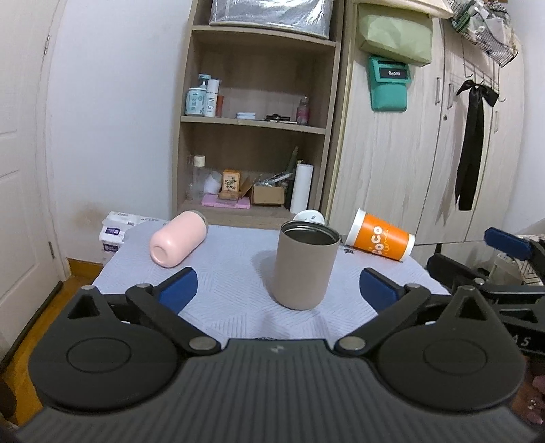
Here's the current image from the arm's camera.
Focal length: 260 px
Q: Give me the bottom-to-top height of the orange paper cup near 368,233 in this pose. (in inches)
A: 2.9
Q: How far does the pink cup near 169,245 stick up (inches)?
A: 2.4
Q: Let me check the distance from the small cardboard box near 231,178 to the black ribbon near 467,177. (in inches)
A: 35.2
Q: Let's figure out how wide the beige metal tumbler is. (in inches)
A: 2.8
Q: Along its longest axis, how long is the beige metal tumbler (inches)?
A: 4.6
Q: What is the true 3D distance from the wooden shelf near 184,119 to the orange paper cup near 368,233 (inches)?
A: 24.1
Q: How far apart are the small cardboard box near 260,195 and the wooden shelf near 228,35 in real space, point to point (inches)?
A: 22.9
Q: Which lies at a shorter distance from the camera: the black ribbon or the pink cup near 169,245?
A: pink cup
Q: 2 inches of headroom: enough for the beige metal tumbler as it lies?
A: No.
